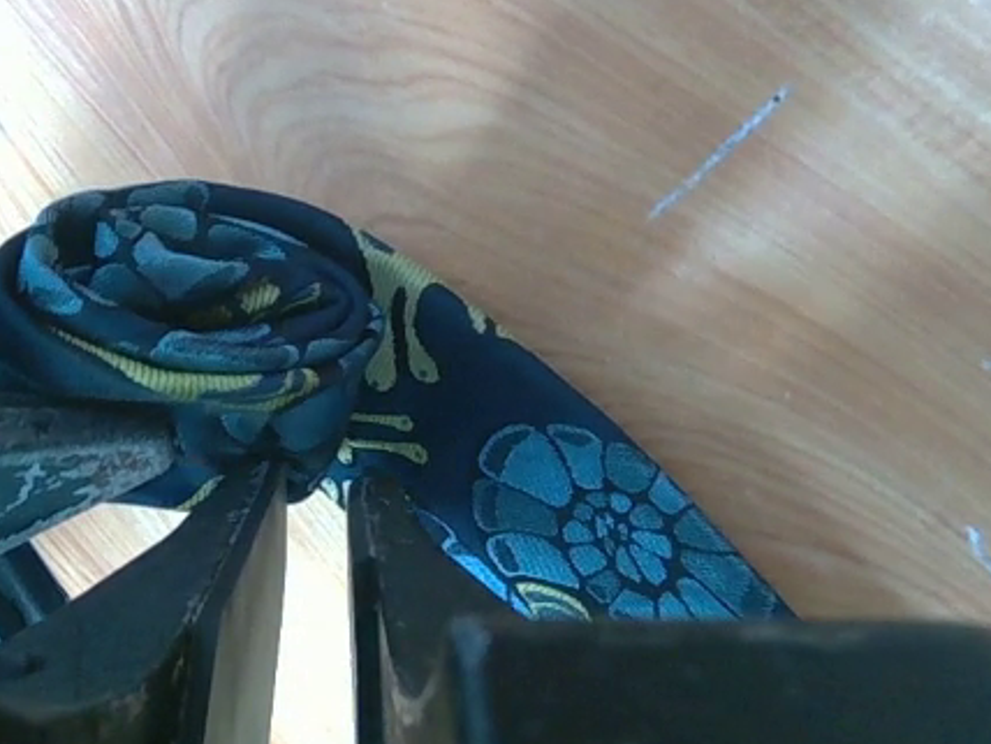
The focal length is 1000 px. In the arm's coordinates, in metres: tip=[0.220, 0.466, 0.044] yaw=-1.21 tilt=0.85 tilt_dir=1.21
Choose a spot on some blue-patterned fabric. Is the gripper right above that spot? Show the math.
Blue-patterned fabric: at (202, 302)
Going straight down, the gripper lands at: (419, 421)
Offset right in the picture ≈ 0.001 m
Offset up in the picture ≈ 0.032 m
Picture right, in the arm's axes = (cos(yaw), sin(yaw)) = (cos(-1.21), sin(-1.21)) = (0.353, -0.936)
Picture up, in the arm's axes = (-sin(yaw), cos(yaw)) = (0.936, 0.353)
Move = offset right * picture right + offset up * picture up = 0.001 * (0.353, -0.936) + 0.032 * (0.936, 0.353) = (0.030, 0.010) m
New position = tip + move = (0.220, 0.466) + (0.030, 0.010) = (0.250, 0.476) m
Length of the move = sqrt(0.030^2 + 0.010^2) = 0.032 m
Lined up (within 0.02 m)? 0.032 >= 0.02, so no
